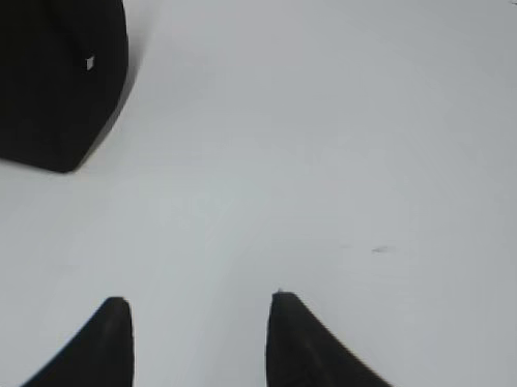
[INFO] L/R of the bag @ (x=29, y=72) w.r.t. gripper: left
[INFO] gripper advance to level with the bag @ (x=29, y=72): 0.250 m
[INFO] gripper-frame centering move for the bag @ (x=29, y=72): left by 0.108 m, up by 0.028 m
